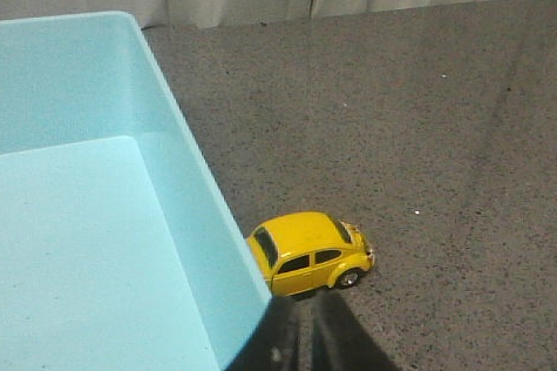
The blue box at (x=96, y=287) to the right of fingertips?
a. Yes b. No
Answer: b
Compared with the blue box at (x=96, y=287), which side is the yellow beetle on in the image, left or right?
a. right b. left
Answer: a
